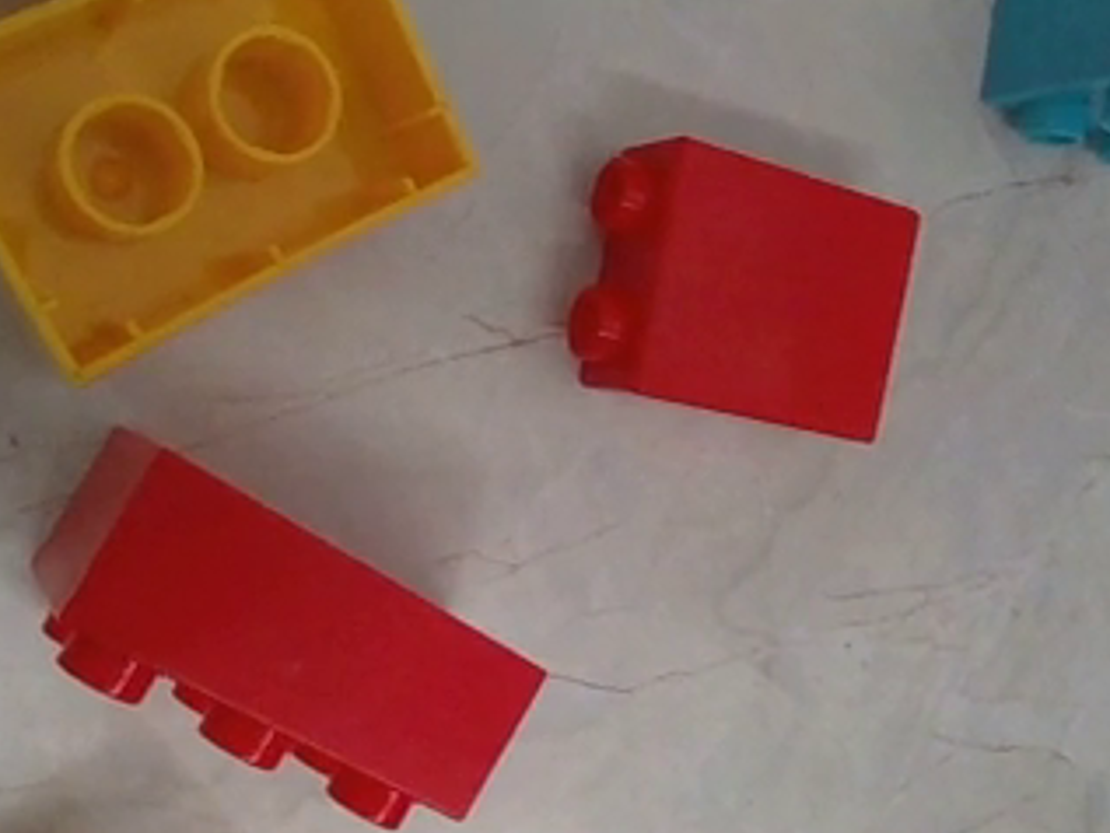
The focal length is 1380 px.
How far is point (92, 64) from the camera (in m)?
0.131
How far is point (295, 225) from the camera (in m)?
0.142
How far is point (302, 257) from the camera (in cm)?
13.9
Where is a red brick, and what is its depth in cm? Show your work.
Location: (295, 631)
Endpoints: (217, 746), (335, 543)
Size in the image = √((335 − 217)² + (746 − 543)²) = 235 px
Real size ≈ 2.5 cm
Depth = focal length × real size / size in the image = 1380 × 2.5 / 235 = 14.7 cm
